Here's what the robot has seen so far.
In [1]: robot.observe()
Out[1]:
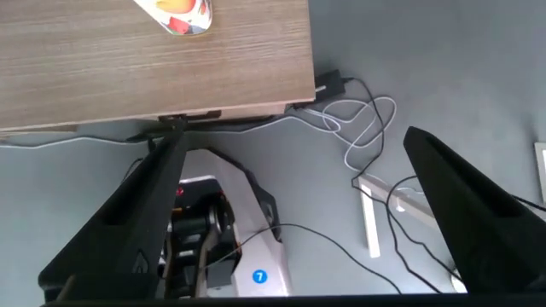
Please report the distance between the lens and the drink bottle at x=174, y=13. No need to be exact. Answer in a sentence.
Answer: The distance between the lens and the drink bottle at x=174, y=13 is 0.27 metres.
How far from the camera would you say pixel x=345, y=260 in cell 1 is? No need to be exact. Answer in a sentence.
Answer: Along the camera's viewing axis, pixel x=345, y=260 in cell 1 is 1.08 metres out.
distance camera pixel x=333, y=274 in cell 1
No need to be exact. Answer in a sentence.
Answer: The camera is separated from pixel x=333, y=274 in cell 1 by 1.08 metres.
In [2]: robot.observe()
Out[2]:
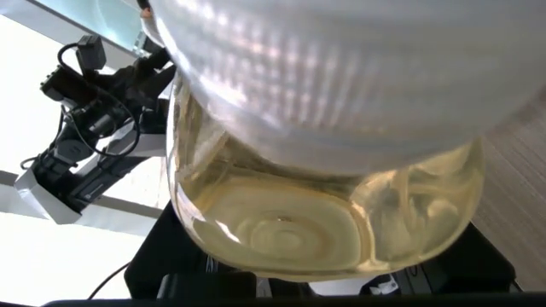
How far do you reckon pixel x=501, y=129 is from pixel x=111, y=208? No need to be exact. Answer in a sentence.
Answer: distance from pixel x=501, y=129 to pixel x=111, y=208 is roughly 1.70 metres
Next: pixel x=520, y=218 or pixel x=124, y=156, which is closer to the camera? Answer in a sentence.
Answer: Of pixel x=124, y=156 and pixel x=520, y=218, the one nearer the lens is pixel x=520, y=218.
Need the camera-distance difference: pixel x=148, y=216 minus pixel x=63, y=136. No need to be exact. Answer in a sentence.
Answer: The distance from the camera to pixel x=148, y=216 exceeds that to pixel x=63, y=136 by 1.19 metres.
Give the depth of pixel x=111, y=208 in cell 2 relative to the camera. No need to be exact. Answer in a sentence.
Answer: The z-distance from the camera to pixel x=111, y=208 in cell 2 is 1.53 metres.
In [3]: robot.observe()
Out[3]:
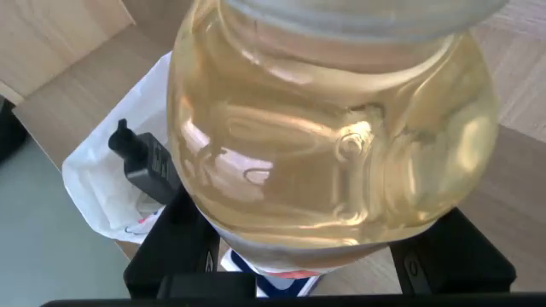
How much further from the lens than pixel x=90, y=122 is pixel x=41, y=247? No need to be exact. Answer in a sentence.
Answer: The depth of pixel x=41, y=247 minus the depth of pixel x=90, y=122 comes out to 0.64 metres.
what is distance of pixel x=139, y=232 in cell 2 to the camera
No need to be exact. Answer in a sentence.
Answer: Relative to the camera, pixel x=139, y=232 in cell 2 sits at a depth of 1.66 metres.
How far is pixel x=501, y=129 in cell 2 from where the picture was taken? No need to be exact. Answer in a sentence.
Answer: The distance from the camera to pixel x=501, y=129 in cell 2 comes out to 0.32 metres.
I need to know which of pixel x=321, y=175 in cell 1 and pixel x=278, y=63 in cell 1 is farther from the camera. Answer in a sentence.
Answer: Given pixel x=321, y=175 in cell 1 and pixel x=278, y=63 in cell 1, the farther one from the lens is pixel x=321, y=175 in cell 1.
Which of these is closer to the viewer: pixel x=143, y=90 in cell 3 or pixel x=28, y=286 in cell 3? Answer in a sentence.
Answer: Of the two, pixel x=143, y=90 in cell 3 and pixel x=28, y=286 in cell 3, the one nearest the camera is pixel x=143, y=90 in cell 3.
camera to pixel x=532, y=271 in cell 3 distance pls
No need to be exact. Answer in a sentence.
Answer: Pixel x=532, y=271 in cell 3 appears at a camera distance of 0.30 metres.
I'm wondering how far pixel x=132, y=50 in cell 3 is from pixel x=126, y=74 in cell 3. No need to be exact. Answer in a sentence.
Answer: Taking depth into account, pixel x=126, y=74 in cell 3 and pixel x=132, y=50 in cell 3 are 0.09 metres apart.
